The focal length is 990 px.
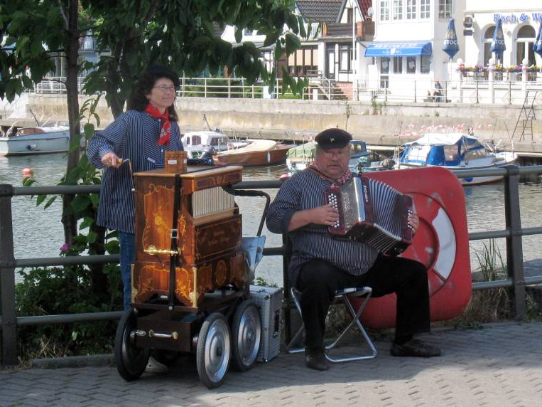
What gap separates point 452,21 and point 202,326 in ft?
157

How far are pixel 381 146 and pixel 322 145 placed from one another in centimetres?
3693

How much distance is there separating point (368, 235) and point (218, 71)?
2.09m

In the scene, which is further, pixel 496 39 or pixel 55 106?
pixel 55 106

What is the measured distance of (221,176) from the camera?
5573mm

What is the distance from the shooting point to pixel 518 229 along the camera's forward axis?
722cm

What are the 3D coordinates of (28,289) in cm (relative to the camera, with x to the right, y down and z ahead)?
(-165, 58, 674)

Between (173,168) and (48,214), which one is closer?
(173,168)

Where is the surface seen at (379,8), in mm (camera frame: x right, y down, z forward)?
(6326, -11309, 57682)

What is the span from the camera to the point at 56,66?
25.1 feet

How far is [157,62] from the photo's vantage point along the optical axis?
718 centimetres

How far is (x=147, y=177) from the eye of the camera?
5.39 meters

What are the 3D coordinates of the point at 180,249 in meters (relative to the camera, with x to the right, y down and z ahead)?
(-0.49, 0.25, 5.35)

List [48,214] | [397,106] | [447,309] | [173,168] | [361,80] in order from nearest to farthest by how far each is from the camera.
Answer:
[173,168]
[447,309]
[48,214]
[397,106]
[361,80]

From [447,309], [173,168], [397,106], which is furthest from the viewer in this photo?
[397,106]

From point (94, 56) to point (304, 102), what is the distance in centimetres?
4169

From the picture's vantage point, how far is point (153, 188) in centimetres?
538

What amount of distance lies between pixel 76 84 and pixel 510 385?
147 inches

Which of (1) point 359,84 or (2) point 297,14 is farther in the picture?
(1) point 359,84

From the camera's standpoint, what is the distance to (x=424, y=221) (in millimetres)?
6762

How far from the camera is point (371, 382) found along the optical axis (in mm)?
5608

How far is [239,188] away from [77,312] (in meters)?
1.39

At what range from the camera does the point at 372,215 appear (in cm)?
586
